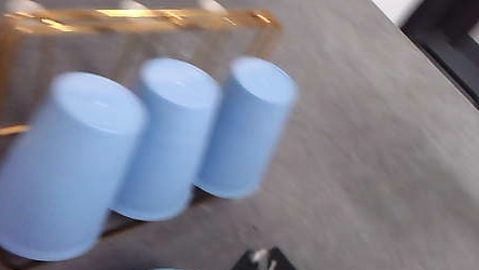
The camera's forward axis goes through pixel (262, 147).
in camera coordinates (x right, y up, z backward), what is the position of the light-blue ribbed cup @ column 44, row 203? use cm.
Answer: (-13.5, -3.5, -30.5)
